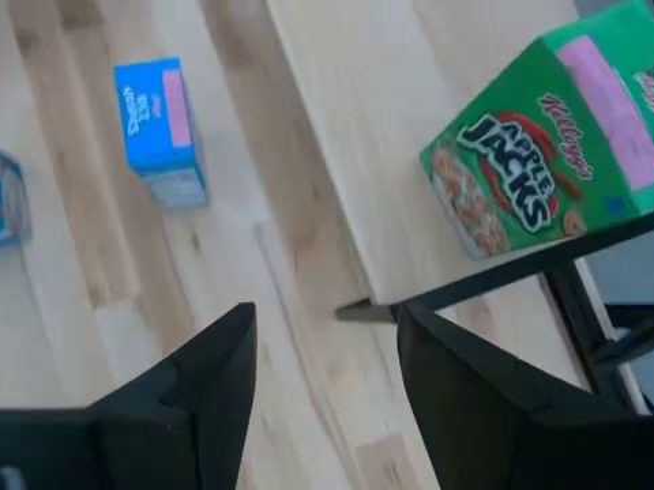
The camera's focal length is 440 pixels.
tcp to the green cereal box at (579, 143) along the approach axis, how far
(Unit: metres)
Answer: 0.063 metres
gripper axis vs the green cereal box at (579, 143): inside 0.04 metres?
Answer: no
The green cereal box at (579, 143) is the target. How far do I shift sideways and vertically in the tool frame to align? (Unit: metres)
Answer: 0.093 metres to the right / 0.036 metres up
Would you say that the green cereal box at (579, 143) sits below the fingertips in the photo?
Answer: no
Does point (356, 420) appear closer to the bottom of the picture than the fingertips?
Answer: yes
